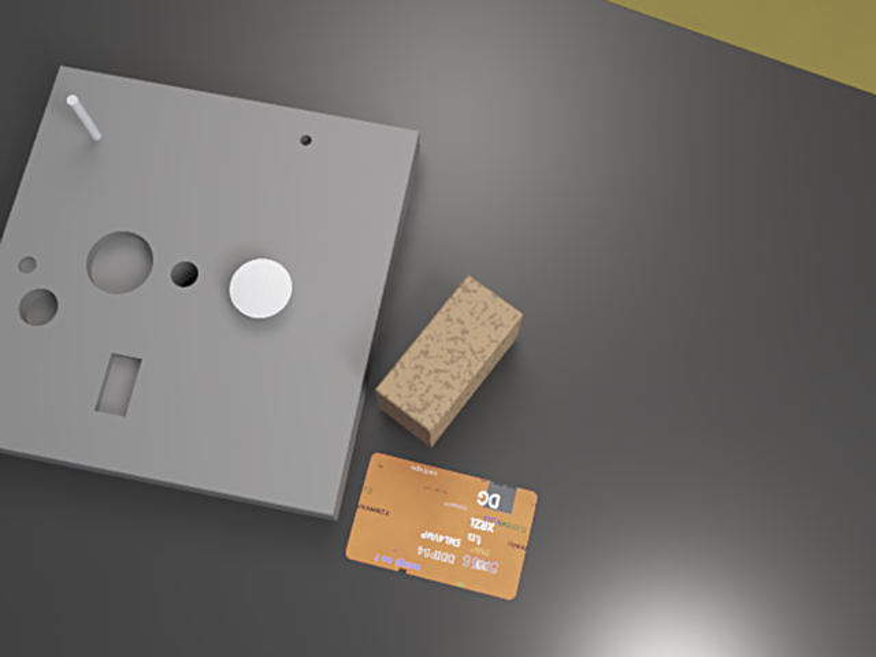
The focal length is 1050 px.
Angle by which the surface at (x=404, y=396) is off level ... 0 degrees
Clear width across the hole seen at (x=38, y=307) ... 2 cm
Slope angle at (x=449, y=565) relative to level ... 0 degrees
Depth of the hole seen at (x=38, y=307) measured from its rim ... 1 cm
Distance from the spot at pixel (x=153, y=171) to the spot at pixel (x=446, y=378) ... 19 cm
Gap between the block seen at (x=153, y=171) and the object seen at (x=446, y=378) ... 1 cm
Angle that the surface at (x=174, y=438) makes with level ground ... 0 degrees
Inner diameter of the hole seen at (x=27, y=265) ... 1 cm
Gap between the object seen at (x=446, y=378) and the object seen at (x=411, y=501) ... 1 cm
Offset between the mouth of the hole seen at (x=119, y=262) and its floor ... 1 cm
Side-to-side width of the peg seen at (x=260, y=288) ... 3 cm
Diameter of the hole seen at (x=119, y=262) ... 3 cm
